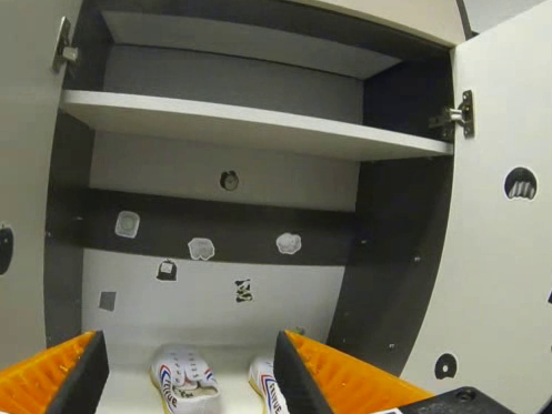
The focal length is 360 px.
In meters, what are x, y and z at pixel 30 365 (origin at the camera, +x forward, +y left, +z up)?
(0.089, 0.079, -0.066)

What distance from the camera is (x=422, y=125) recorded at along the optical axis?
1.594 feet

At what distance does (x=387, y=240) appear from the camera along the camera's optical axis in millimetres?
565

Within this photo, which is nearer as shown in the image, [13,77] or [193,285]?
[13,77]

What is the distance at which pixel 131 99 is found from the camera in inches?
12.49

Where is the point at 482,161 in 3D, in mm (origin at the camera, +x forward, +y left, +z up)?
(368, -248, 53)

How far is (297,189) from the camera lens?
2.079 feet

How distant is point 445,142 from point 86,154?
523 mm

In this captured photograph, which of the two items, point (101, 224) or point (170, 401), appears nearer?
point (170, 401)

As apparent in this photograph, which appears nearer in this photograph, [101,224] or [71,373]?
[71,373]

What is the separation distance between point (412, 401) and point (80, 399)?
0.11 m

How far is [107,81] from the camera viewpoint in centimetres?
50.5

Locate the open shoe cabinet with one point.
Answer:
[251,130]

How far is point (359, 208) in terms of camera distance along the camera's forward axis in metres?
0.66

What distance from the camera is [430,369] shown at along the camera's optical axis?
39.4 cm

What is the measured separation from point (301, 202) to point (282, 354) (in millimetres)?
508

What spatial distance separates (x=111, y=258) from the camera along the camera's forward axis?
0.55 metres

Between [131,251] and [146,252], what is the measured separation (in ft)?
0.08
